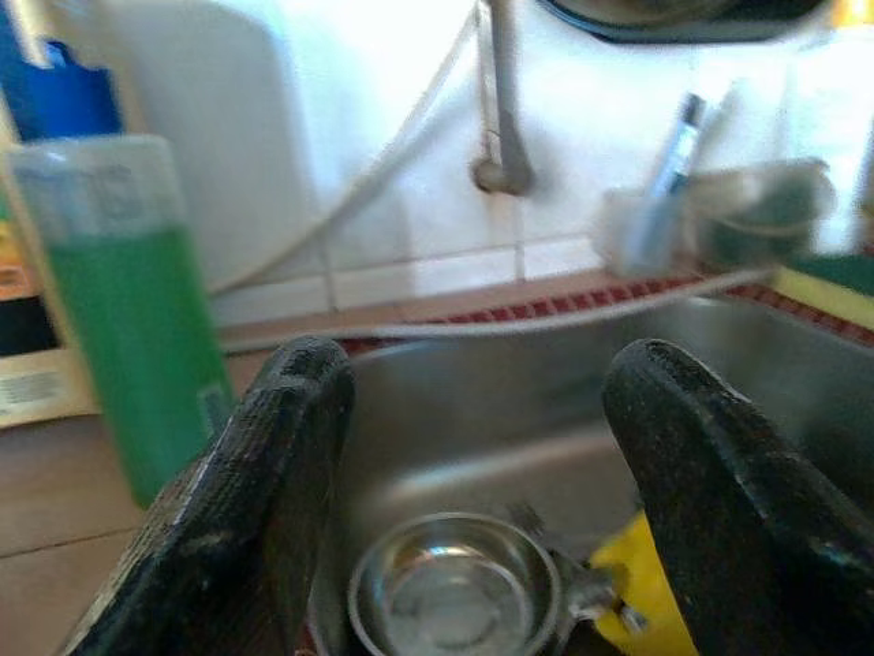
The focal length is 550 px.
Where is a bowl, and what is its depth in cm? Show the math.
Location: (456, 602)
Opposite edges: (350, 583), (560, 583)
Apparent size = 560 - 350 = 210 px
Physical size ≈ 14.3 cm
Depth = focal length * physical size / apparent size = 550 * 14.3 / 210 = 37.5 cm
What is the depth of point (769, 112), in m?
0.545
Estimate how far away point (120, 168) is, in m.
0.216
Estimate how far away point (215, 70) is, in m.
0.426
